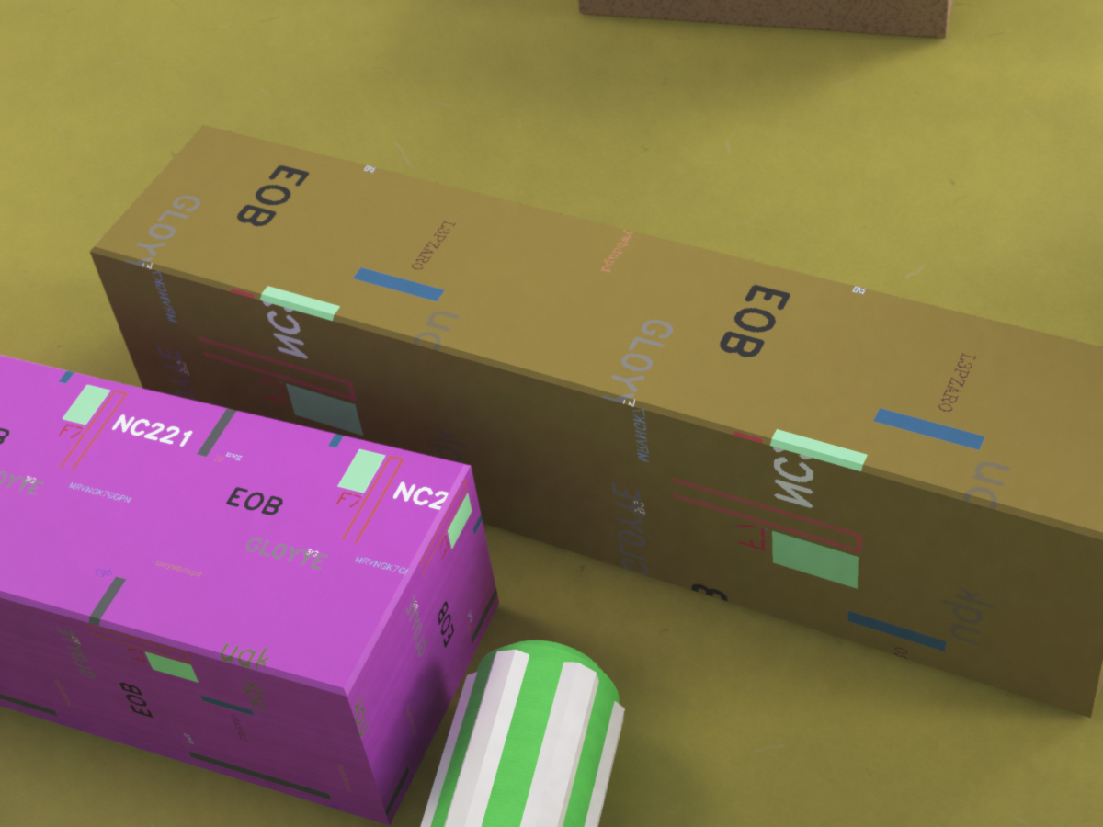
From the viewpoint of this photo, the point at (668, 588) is 33 cm away.
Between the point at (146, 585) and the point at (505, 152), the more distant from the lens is the point at (505, 152).
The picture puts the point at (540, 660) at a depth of 29 cm.
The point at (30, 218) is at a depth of 42 cm.
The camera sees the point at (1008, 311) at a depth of 37 cm.
